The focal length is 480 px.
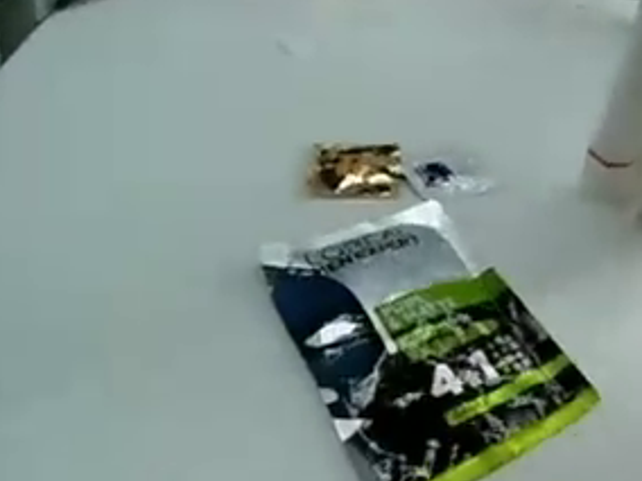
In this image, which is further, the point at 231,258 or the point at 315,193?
the point at 315,193

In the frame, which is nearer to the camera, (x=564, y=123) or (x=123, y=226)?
(x=123, y=226)

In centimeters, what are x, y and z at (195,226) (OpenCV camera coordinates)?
(-8.0, -1.0, 29.5)

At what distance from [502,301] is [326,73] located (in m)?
0.321

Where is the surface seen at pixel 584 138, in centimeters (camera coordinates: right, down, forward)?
(23.1, -9.9, 37.9)

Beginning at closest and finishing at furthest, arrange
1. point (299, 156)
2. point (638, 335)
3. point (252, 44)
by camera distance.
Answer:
point (638, 335), point (299, 156), point (252, 44)

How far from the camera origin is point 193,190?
0.323m

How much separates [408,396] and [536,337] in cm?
7.6

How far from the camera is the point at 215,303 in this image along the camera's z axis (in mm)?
249

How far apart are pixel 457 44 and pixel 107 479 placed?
574 millimetres

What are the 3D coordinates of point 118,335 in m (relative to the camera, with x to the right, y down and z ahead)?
(-0.110, 0.046, 0.235)

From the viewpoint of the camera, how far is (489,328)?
225mm

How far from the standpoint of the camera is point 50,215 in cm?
31.7

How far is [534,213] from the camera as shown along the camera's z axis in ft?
0.971

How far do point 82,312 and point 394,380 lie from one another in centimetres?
17.8

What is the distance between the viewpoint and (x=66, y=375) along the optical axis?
217 mm

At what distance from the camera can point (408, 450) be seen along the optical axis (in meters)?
0.182

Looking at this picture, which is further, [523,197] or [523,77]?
[523,77]

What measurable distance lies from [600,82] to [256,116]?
1.338 ft

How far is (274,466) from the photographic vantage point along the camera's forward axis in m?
0.182

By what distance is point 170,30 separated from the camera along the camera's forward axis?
0.625 meters

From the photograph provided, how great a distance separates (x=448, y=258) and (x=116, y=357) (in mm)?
190

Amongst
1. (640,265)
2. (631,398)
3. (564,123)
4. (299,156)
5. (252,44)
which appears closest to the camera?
(631,398)
